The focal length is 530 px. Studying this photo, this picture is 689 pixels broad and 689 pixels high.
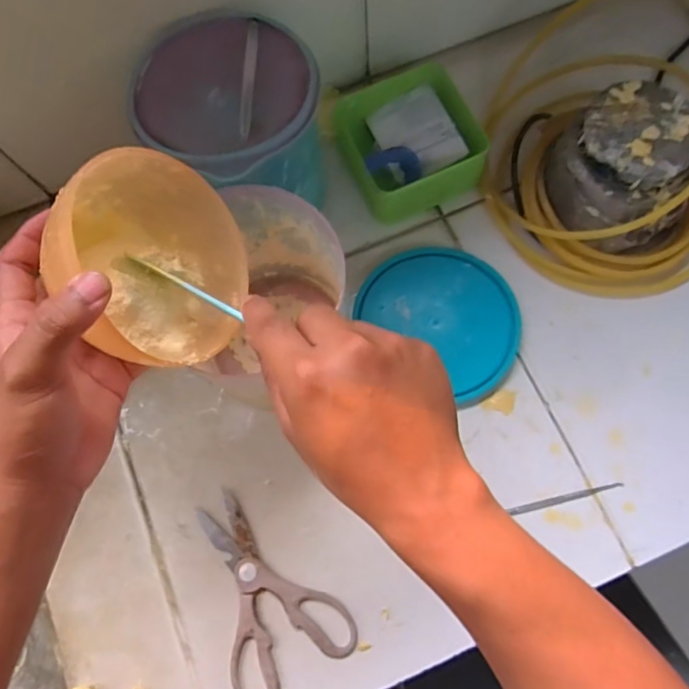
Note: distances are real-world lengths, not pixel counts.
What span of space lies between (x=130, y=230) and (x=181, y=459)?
259mm

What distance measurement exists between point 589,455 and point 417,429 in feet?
1.096

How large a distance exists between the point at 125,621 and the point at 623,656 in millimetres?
425

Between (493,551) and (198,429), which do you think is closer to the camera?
(493,551)

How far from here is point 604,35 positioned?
0.633 meters

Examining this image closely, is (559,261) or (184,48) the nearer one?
(184,48)

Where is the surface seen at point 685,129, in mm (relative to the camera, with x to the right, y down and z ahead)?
(313, -198, 474)

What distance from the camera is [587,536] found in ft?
1.592

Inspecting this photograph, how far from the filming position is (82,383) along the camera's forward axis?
31.3cm

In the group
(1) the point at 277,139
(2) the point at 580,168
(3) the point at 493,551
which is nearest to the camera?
(3) the point at 493,551

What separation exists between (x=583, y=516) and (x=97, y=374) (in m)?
0.437

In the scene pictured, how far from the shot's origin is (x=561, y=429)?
1.681 ft

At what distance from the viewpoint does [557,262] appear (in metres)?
0.539

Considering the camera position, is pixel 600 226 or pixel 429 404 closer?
pixel 429 404

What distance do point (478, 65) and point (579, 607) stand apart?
612mm

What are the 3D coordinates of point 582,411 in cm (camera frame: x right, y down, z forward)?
(24.0, 6.8, 51.8)

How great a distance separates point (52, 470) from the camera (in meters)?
0.274

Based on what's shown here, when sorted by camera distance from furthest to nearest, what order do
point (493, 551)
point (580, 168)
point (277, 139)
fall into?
point (580, 168)
point (277, 139)
point (493, 551)

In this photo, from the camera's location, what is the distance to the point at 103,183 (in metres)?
0.316

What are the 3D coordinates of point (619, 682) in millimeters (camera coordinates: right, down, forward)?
(131, 161, 243)

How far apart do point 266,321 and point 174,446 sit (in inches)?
12.32

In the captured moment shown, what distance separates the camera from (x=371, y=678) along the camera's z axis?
0.455m

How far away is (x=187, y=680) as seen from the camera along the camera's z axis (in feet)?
1.530
